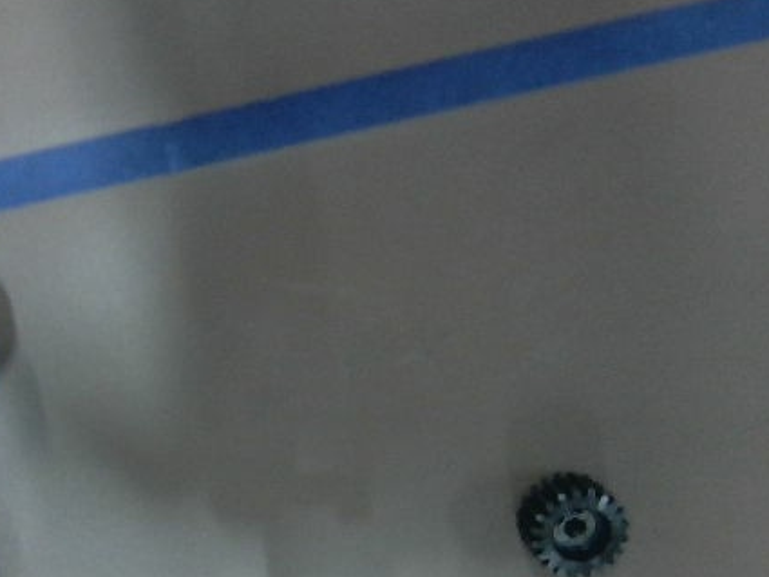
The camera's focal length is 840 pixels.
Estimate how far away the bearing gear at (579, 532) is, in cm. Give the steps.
True size ≈ 2.4 cm
Edges: (534, 487), (611, 564)
Size in pixels = sqrt((611 - 534)^2 + (564 - 487)^2) = 109 px
Distance = focal length * true size / size in pixels = 840 * 2.4 / 109 = 18.5 cm
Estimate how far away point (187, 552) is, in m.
0.190
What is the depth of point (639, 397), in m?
0.184
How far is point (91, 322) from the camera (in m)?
0.176
